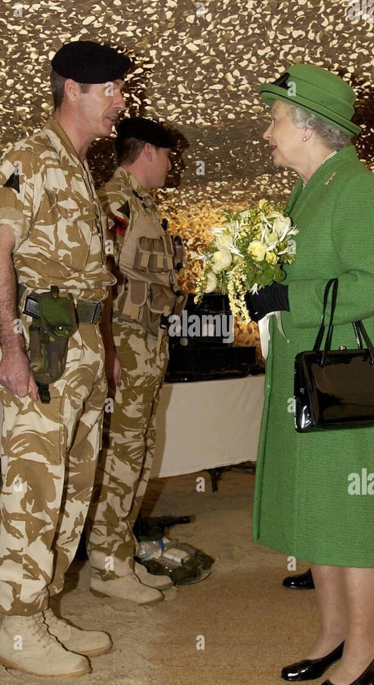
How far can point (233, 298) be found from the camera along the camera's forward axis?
6.40ft

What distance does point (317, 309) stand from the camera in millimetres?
1820

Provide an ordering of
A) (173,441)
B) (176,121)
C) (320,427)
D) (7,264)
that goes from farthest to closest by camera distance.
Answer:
(176,121)
(173,441)
(7,264)
(320,427)

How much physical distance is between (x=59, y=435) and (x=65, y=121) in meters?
0.97

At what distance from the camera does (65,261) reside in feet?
7.20

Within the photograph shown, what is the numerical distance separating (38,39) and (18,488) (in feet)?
11.8

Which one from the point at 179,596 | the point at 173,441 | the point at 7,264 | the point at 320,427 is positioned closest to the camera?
the point at 320,427

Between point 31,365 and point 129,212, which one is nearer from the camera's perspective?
point 31,365

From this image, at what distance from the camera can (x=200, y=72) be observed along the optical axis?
16.8ft

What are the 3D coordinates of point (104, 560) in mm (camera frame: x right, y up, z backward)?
(-311, -827, -2848)

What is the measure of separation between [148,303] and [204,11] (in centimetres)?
265

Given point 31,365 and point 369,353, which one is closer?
point 369,353

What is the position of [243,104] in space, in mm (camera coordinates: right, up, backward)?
(403, 1694, -5382)

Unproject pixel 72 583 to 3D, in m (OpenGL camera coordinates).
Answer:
(-0.46, -0.97, -3.02)

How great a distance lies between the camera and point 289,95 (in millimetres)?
1890

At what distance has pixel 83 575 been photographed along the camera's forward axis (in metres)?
3.13

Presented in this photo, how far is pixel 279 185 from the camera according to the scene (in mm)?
5860

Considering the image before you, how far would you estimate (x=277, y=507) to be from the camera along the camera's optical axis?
199 centimetres

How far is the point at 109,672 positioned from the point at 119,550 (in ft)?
2.37

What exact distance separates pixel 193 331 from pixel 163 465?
3.36ft

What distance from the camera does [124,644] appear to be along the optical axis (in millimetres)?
2381

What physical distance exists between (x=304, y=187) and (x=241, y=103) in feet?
11.8

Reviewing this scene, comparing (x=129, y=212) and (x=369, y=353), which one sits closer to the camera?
(x=369, y=353)
